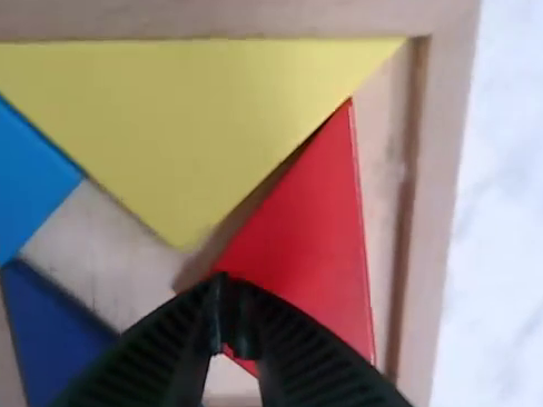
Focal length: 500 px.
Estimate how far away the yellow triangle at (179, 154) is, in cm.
12.1
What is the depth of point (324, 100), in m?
0.11
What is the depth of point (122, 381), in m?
0.09
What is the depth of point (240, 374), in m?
0.15
